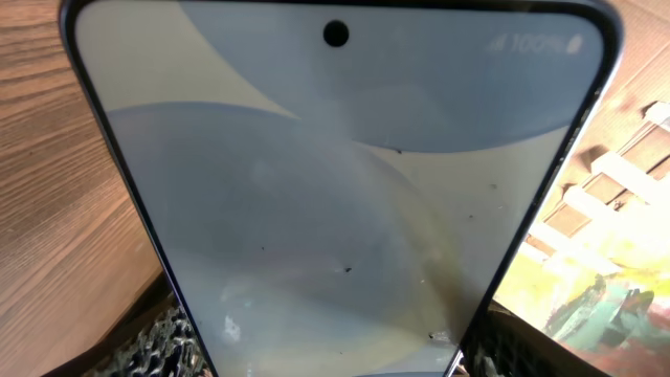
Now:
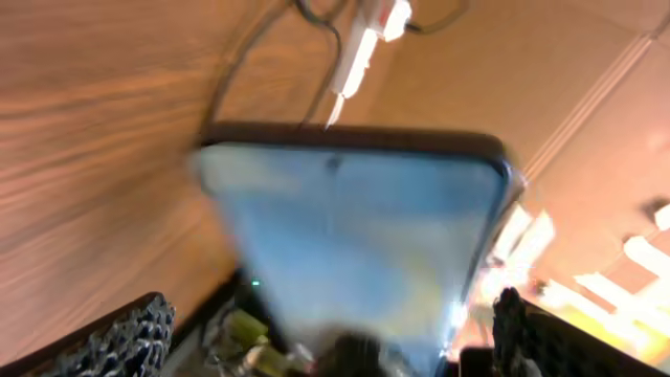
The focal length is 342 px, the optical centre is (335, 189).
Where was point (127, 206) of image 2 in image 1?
[3, 201]
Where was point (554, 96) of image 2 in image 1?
hidden
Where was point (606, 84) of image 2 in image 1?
hidden
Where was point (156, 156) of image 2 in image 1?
[39, 130]
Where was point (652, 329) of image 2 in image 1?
[582, 265]
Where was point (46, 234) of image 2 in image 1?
out of view
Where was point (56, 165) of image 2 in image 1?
out of view
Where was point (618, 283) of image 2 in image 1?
[557, 228]
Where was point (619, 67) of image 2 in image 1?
hidden
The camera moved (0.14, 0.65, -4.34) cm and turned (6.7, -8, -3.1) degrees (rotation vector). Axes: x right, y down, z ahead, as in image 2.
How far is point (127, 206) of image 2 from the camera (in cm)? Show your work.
In image 1: (3, 201)
Lens distortion: small
Corrected for the turn = (3, 201) rotated by (-6.7, 8, 3.1) degrees = (82, 223)
Shift in x = 82 − 127 = -45 px
Pixels from centre = 82 − 335 = -253 px
Depth = (focal length × move right − pixels from centre × move ahead) ÷ shift = (342 × 0.14 − (-253) × (-4.34)) ÷ (-45) = (47.88 − 1098.02) ÷ (-45) = -1050.14 ÷ (-45) = 23.3 cm
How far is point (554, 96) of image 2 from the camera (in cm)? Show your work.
In image 1: hidden, so can't triangulate
Estimated depth ≈ 75.2 cm
